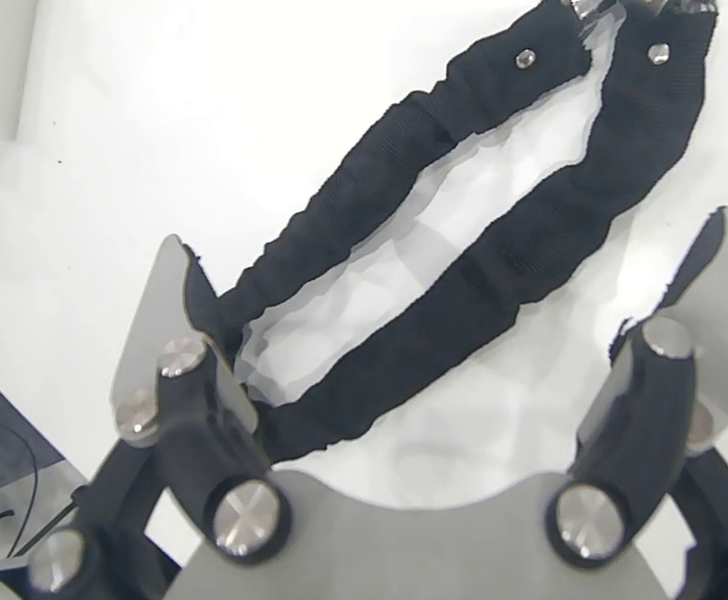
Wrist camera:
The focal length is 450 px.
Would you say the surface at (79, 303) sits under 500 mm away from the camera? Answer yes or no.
Yes.
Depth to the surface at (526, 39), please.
140 mm.
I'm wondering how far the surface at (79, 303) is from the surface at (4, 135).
107 mm.
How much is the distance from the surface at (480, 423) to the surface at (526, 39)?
158 mm.
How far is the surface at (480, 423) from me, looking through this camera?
205 mm.
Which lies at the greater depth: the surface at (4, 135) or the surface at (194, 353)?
The surface at (4, 135).
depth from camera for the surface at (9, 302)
308 mm.
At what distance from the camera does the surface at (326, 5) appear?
183 mm.
